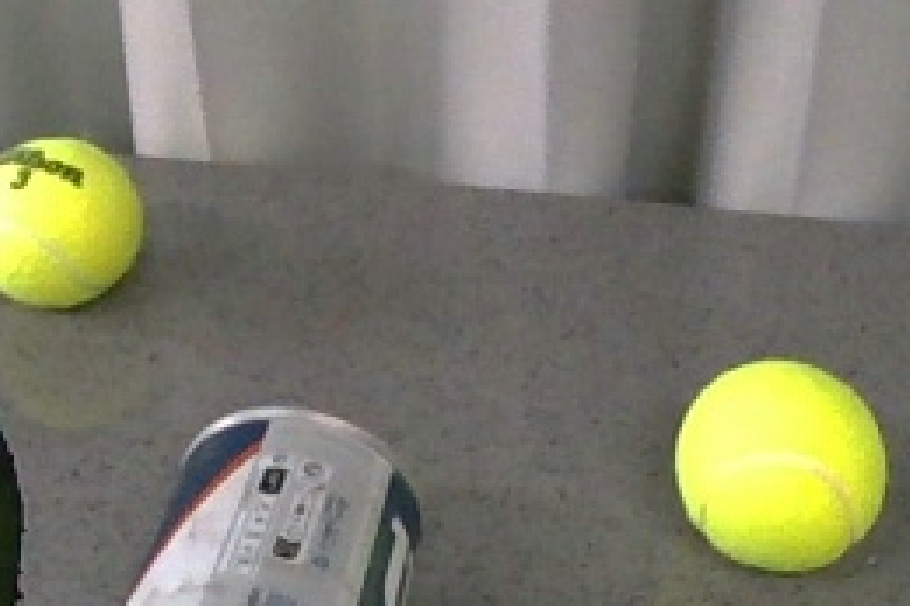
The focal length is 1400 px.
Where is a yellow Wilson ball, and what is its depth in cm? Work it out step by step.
Pixel: (778, 460)
Endpoints: (706, 389), (857, 540)
Apparent size = √((857 − 706)² + (540 − 389)²) = 214 px
True size ≈ 6.5 cm
Distance = focal length × true size / apparent size = 1400 × 6.5 / 214 = 42.5 cm
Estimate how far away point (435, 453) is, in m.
0.516
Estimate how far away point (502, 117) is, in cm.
67.0
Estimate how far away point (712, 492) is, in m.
0.442
